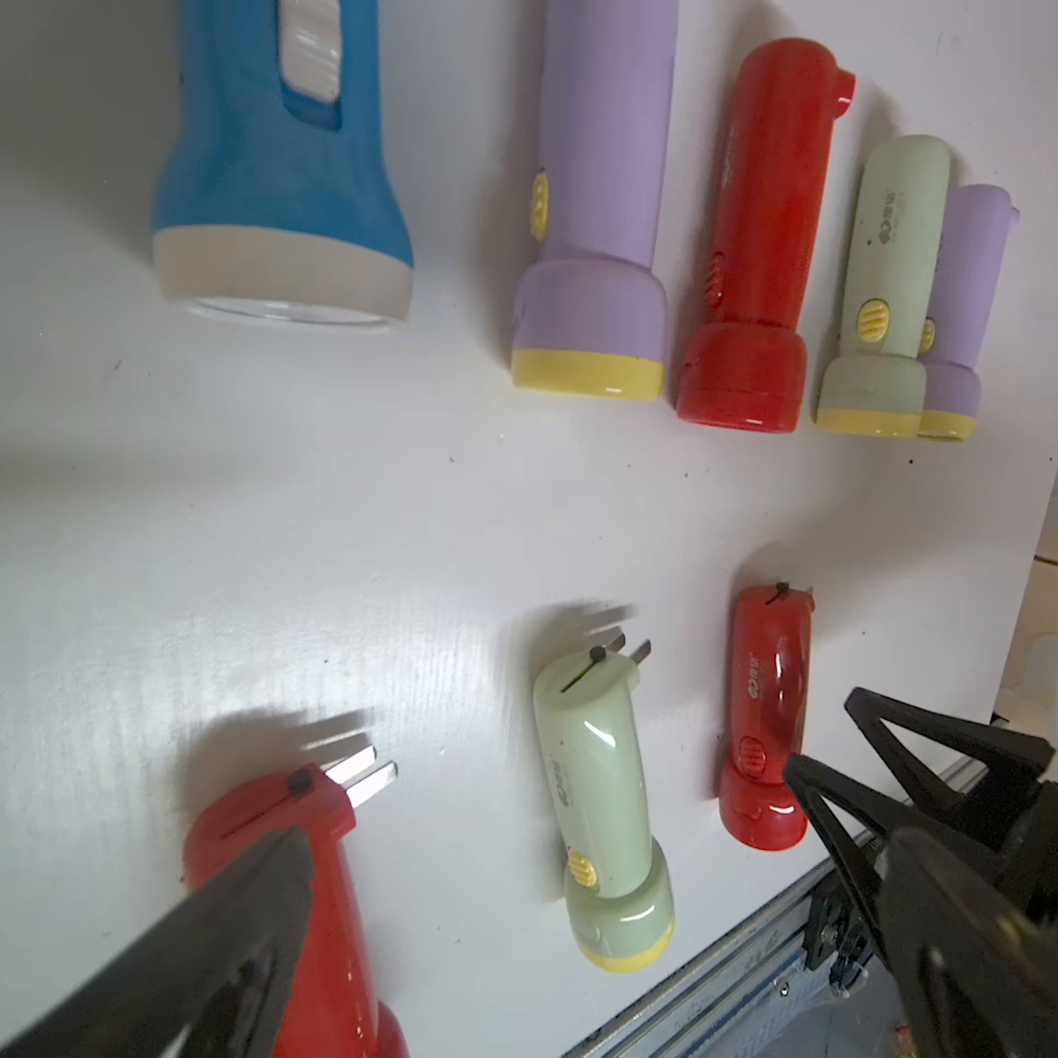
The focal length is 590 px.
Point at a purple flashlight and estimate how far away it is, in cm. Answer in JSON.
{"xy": [589, 299], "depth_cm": 15.7}
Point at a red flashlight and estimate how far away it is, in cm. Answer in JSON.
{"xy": [748, 358], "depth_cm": 20.6}
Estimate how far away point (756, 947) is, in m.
0.398
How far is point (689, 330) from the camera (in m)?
0.233
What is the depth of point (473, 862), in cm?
22.6
